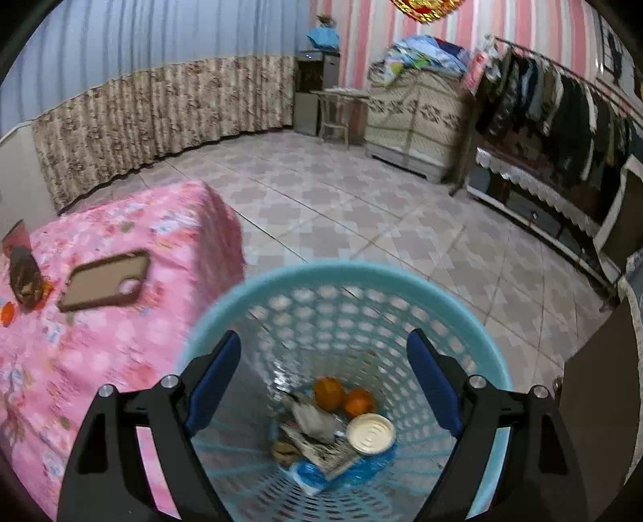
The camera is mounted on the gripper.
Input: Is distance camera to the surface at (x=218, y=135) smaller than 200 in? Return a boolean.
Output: True
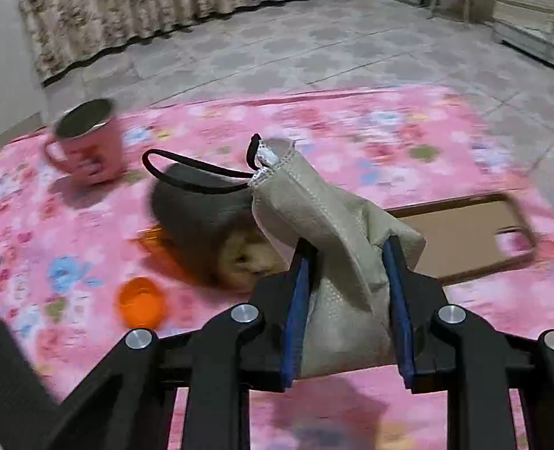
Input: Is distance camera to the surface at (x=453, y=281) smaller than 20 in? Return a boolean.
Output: True
